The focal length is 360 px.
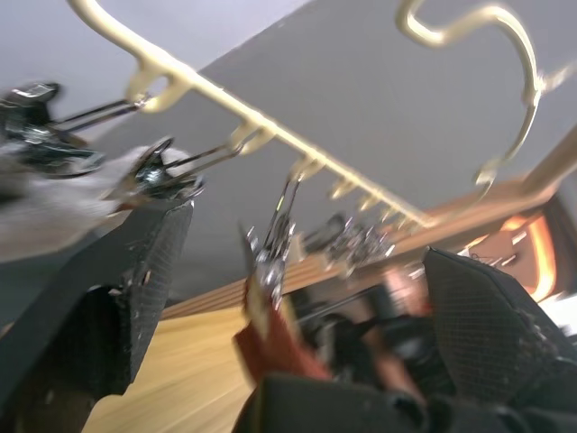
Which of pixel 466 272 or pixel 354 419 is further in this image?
pixel 466 272

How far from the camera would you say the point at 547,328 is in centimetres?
6.5

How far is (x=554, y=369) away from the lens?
0.06 m

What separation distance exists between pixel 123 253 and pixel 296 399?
4.5 cm

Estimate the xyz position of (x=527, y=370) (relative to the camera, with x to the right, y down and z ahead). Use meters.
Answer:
(0.043, 0.028, 0.063)

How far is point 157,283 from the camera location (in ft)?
0.25

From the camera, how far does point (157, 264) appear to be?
0.08 meters

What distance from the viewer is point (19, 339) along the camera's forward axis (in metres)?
0.05

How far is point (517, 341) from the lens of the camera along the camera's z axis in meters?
0.07

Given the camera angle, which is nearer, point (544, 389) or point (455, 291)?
point (544, 389)

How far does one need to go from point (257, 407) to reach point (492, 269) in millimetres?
68

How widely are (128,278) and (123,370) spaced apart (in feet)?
0.06

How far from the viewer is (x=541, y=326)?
6.6 cm

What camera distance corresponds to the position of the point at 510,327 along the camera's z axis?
0.07m

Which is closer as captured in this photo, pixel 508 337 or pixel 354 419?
pixel 354 419

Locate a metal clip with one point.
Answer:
[270, 261]

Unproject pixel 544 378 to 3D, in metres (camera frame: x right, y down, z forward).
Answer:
(0.045, 0.029, 0.061)
